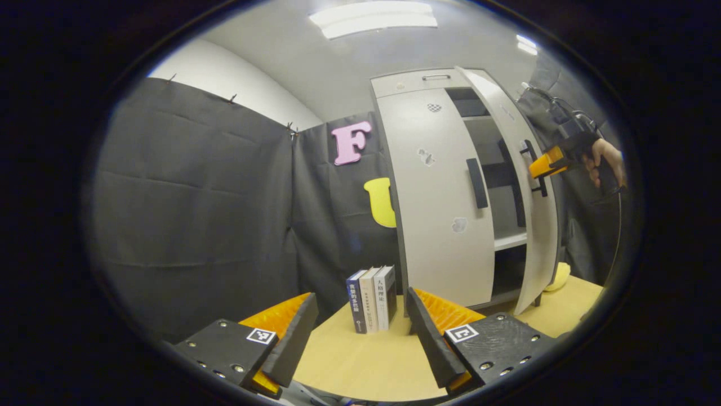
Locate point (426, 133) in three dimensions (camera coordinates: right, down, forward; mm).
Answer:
(212, -247, 489)

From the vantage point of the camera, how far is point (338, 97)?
7.028ft

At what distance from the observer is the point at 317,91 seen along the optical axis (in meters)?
1.985

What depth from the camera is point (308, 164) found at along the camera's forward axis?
1231mm

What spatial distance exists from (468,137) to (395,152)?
9.53 inches

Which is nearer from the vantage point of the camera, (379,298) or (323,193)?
(379,298)

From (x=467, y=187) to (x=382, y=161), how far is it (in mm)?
681

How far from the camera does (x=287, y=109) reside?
5.775ft

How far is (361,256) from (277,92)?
87.62 inches

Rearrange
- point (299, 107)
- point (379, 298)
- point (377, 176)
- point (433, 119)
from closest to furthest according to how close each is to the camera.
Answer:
point (433, 119) < point (379, 298) < point (377, 176) < point (299, 107)

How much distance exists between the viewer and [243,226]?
77.7 centimetres

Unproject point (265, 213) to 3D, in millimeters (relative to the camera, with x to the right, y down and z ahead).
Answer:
(-531, 60, 935)

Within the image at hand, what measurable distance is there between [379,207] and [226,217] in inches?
32.18

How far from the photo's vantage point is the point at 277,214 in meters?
1.020

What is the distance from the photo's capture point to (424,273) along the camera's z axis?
457 mm

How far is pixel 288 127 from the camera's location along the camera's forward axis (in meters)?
1.340

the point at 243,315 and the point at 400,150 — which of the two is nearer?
the point at 400,150

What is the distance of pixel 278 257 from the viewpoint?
36.61 inches

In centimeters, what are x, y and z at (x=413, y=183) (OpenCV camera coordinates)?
(15.7, -6.7, 49.3)

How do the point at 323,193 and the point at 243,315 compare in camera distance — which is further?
the point at 323,193

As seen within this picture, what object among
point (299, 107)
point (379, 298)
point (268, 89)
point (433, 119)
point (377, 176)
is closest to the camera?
point (433, 119)

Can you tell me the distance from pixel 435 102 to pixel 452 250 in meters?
0.542

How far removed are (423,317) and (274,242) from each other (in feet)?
3.311
